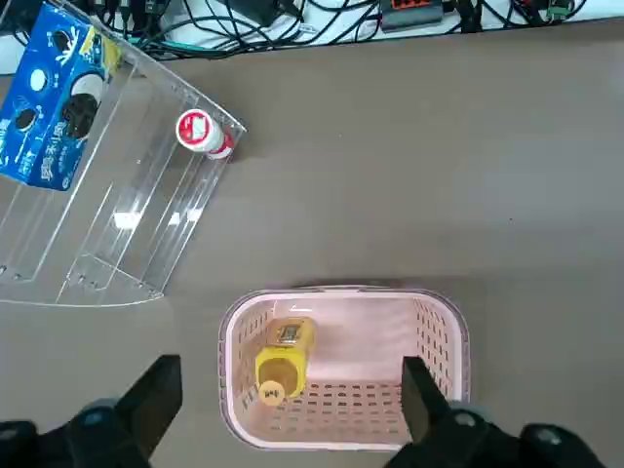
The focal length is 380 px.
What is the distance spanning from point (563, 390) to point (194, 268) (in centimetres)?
63.5

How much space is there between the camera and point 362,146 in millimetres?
614

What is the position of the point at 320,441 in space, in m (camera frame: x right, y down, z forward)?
(0.008, 0.239, 0.445)

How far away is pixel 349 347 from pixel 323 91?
0.420 meters

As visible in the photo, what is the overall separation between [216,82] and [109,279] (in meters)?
0.379

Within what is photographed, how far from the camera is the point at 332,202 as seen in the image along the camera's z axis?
2.037 ft

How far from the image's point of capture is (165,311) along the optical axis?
64.7 centimetres

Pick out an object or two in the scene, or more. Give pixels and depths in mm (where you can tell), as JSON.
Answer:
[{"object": "clear acrylic stand", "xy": [118, 224]}, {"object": "drink", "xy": [281, 356], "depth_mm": 453}, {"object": "blue biscuit pack", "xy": [54, 97], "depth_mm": 378}, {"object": "red-capped little bottle", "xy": [200, 133], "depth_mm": 507}, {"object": "basket", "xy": [448, 332], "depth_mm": 458}]

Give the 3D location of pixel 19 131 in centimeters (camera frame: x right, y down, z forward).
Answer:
(-29.3, -10.8, 37.4)

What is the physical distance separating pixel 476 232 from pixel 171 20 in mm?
612

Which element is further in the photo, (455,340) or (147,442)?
(455,340)

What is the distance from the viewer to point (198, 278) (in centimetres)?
64.1

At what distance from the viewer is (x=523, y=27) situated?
23.26 inches

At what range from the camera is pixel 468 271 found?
609 mm

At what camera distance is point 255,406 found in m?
0.493

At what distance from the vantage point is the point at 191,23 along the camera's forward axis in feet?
2.048

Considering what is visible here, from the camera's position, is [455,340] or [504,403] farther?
[504,403]

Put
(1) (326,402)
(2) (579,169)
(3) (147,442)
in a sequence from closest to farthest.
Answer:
(3) (147,442), (1) (326,402), (2) (579,169)
